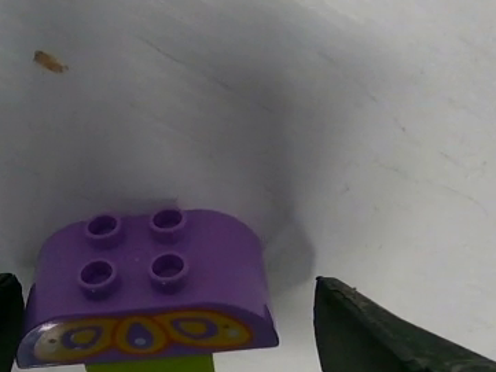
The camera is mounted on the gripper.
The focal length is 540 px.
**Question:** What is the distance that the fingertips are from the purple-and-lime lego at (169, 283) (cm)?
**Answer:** 3.3 cm.

